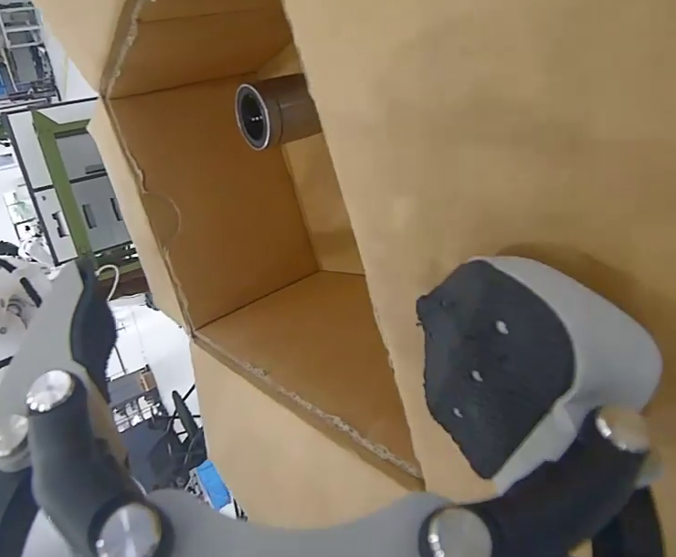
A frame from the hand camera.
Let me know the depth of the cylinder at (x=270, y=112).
Around 303 millimeters.

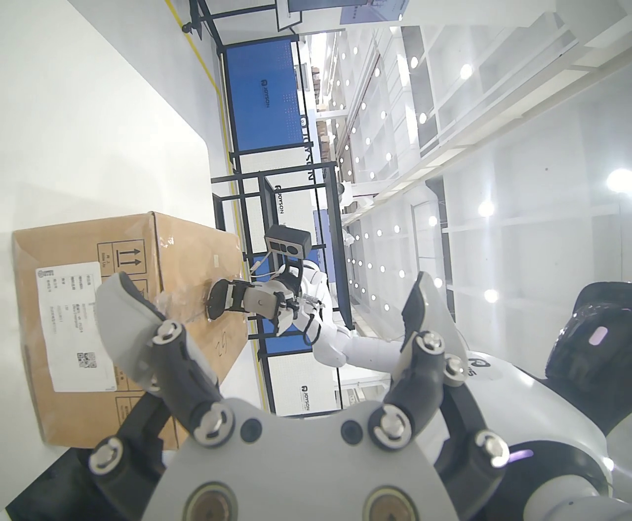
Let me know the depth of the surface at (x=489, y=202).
Around 4047 millimeters.

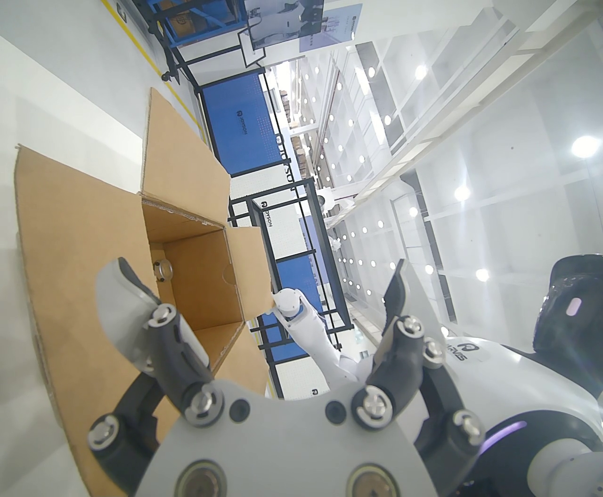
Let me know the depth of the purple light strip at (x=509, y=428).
Around 262 millimeters.

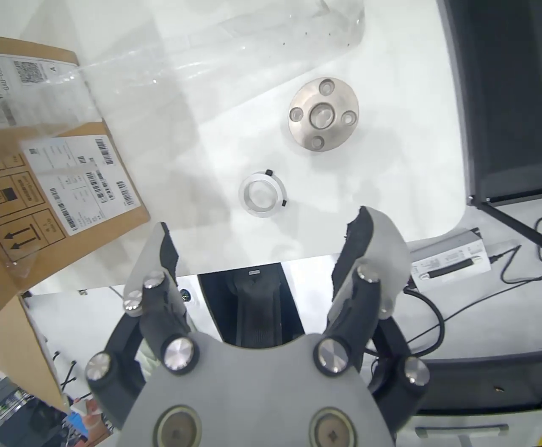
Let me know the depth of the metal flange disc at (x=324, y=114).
Around 163 millimeters.

